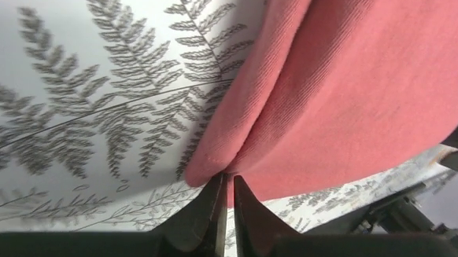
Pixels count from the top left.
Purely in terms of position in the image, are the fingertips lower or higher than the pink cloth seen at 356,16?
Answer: lower
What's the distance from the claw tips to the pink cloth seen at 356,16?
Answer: 8.9 cm
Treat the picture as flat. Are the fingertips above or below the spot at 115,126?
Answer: below
